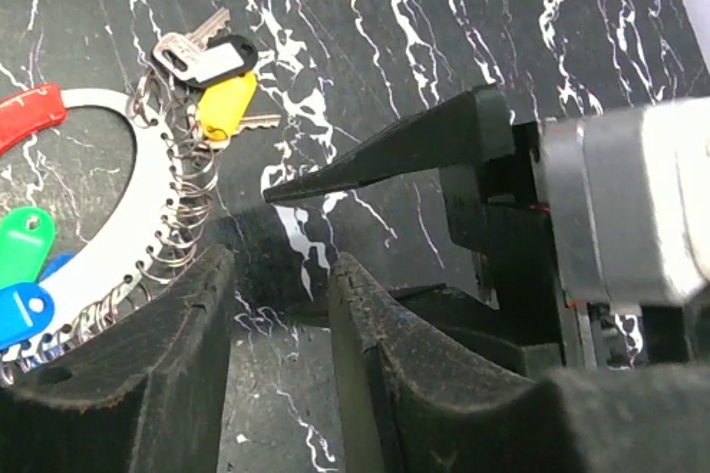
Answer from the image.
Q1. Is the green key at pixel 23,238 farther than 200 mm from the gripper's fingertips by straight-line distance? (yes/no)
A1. No.

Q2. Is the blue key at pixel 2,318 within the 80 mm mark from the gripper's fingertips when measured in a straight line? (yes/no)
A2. No.

